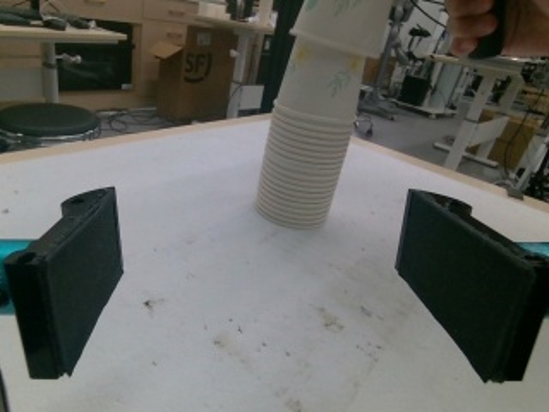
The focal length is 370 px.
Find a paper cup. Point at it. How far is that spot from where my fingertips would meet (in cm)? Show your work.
Where the fingertips would meet: at (258, 230), depth ≈ 11.4 cm
Paper cup: at (323, 72), depth ≈ 28.4 cm
Ahead = object depth - fingertip depth = 28.4 - 11.4 = 17.0 cm
Right of the fingertips ≈ 6.4 cm
Down from the fingertips ≈ -10.9 cm
Total distance = √(ahead² + right² + down²) = √(17.0² + 6.4² + (-10.9)²) = 21.2 cm
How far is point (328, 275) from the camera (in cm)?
28.4
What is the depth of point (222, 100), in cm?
276.4
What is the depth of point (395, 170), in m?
0.529
